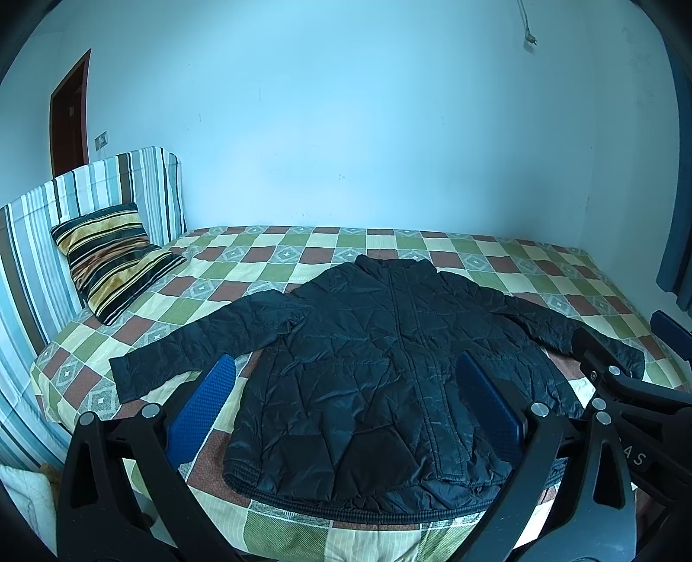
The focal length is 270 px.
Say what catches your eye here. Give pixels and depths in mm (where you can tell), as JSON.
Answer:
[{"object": "black jacket", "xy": [363, 368], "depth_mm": 391}, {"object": "door", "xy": [69, 116]}]

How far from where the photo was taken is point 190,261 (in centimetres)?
82.6

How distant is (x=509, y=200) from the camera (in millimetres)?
847

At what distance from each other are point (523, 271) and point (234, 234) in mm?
1078

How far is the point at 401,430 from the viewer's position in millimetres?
277

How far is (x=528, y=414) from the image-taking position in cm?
6.4

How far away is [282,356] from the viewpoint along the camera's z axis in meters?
0.425

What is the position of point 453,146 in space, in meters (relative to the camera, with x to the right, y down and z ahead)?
(0.375, -0.477, 0.807)

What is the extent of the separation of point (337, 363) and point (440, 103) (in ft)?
2.928

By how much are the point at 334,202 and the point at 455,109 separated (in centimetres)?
57.2

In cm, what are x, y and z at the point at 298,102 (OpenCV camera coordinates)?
(-18.1, -66.3, 81.7)

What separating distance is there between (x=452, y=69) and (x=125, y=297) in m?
1.302

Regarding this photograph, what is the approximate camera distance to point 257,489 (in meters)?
0.211

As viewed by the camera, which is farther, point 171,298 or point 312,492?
point 171,298

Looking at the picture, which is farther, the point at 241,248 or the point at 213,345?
the point at 241,248

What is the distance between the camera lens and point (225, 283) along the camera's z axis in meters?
0.689

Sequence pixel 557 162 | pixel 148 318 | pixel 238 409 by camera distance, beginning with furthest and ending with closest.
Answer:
pixel 557 162
pixel 148 318
pixel 238 409

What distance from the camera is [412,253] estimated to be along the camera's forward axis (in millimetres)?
808
